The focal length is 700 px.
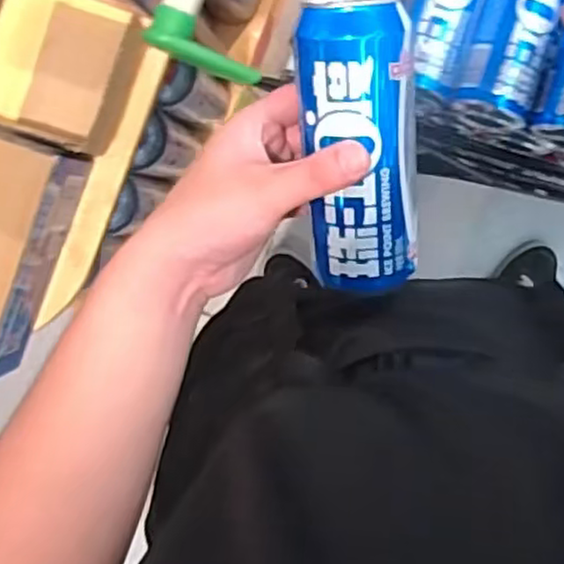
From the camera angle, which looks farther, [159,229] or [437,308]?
[437,308]

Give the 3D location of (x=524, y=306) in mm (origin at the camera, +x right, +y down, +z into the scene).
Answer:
(172, 17, 489)

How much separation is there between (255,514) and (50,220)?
39.0 centimetres

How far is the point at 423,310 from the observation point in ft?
1.473

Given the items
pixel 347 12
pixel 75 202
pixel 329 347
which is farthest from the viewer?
pixel 75 202

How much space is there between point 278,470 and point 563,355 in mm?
186

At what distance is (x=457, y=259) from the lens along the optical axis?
4.464 ft

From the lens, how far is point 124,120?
25.83 inches

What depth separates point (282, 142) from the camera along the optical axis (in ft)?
1.365

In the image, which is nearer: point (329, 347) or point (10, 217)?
point (329, 347)

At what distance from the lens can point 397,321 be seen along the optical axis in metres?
0.427

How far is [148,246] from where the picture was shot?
0.386 metres

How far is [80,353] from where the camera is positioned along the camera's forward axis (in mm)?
384

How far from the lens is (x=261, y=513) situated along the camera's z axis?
1.019 ft

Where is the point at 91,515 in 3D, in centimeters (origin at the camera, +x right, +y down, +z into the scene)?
(-9.6, 11.8, 38.1)

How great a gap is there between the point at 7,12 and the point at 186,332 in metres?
0.429

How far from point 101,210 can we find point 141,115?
0.099 m

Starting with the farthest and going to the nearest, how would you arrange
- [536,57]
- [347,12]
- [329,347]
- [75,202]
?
[75,202]
[536,57]
[329,347]
[347,12]

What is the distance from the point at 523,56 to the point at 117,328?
38.1cm

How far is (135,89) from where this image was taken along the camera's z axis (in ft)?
2.131

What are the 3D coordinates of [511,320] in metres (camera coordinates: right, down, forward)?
(0.148, 0.024, 0.445)

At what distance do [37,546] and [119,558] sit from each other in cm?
4.8

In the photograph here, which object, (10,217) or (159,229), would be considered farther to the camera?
(10,217)
